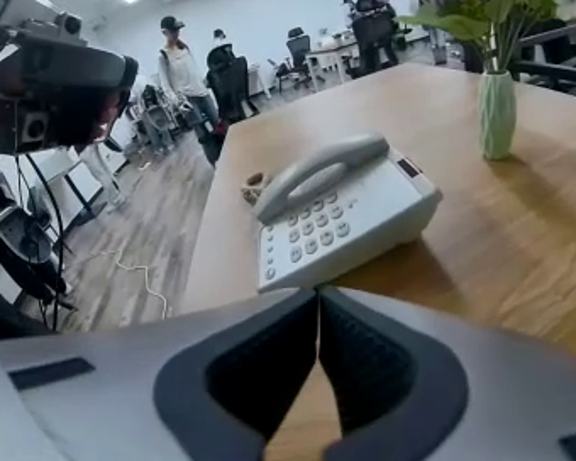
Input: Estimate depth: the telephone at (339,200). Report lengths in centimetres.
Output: 28.3 cm
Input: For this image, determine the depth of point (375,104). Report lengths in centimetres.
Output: 60.2 cm
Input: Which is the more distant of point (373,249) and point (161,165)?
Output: Point (161,165)
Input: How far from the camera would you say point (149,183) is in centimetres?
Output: 326.1 cm
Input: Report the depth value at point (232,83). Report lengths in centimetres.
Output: 186.6 cm
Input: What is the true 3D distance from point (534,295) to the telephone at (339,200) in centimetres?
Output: 21.4 cm
